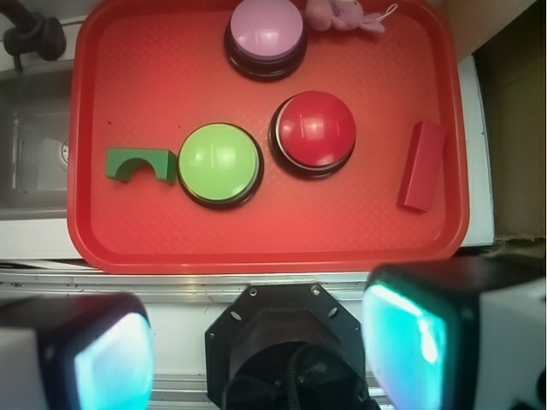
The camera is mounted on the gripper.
Q: Could you estimate how far the point at (477, 128) is from the camera? Tell me briefly.
A: 32.0 cm from the camera.
Q: Quick one: depth of the arch block? Tell me briefly.
A: It's about 28.4 cm away.
Q: In three-dimensional space, how far apart are the point at (81, 234) and the green button at (220, 163)? Tell me briefly.
A: That's roughly 15.8 cm.
Q: Tell me the distance from the viewpoint to the tray at (256, 253). Tell me briefly.
A: The depth is 29.0 cm.
